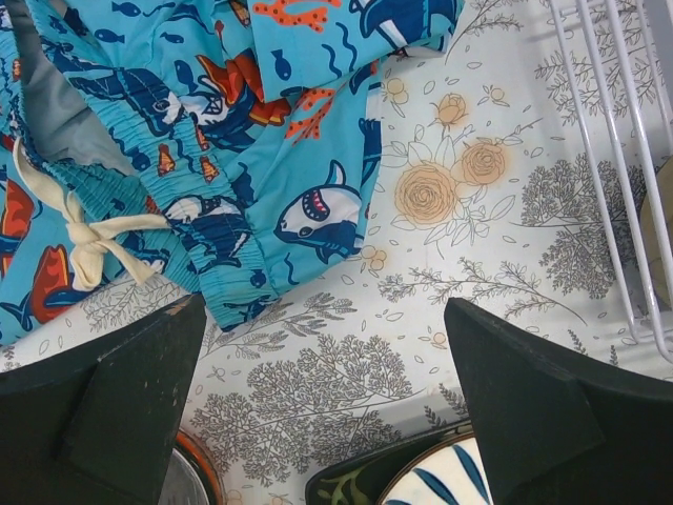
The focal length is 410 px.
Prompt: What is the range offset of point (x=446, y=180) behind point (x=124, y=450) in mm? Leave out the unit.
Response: 169

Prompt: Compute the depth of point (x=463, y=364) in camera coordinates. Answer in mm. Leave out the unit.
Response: 132

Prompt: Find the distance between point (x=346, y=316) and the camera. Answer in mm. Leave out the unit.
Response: 271

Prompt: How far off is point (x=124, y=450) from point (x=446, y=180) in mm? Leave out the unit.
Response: 228

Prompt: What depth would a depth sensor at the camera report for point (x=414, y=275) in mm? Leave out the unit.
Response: 266

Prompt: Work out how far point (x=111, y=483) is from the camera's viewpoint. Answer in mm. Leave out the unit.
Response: 88

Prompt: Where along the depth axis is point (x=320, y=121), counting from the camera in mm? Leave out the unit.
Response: 237

